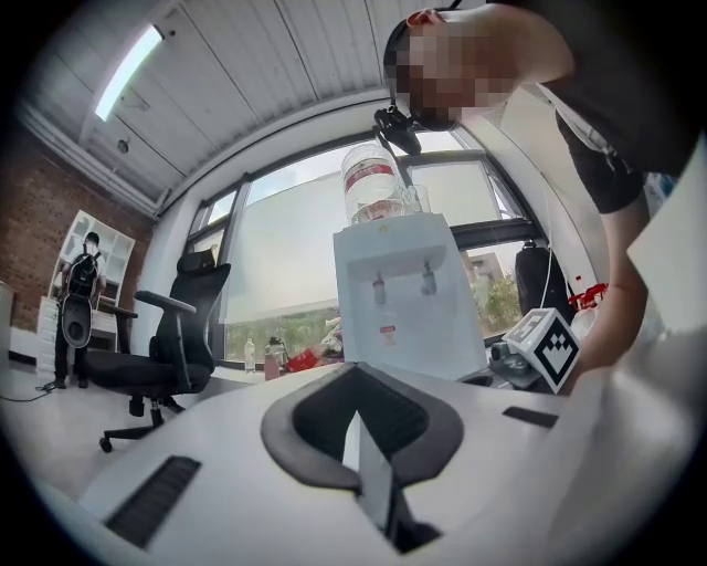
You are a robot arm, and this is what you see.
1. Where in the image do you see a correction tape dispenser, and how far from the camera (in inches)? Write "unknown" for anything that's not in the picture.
unknown
2. Point to the dispenser, then give the depth in inches. Write "unknown" for anything that's not in the picture.
[403, 289], 14.3 inches
3. So how far away from us is point [415, 285] in this picture (inches)?
around 14.2 inches
4. Is the separation between point [335, 213] and the camera under 100 inches?
yes
